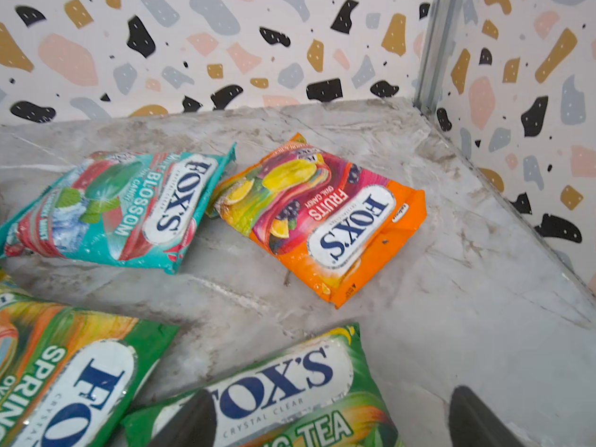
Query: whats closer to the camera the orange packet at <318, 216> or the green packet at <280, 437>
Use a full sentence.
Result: From the camera's viewpoint, the closer of the orange packet at <318, 216> and the green packet at <280, 437> is the green packet.
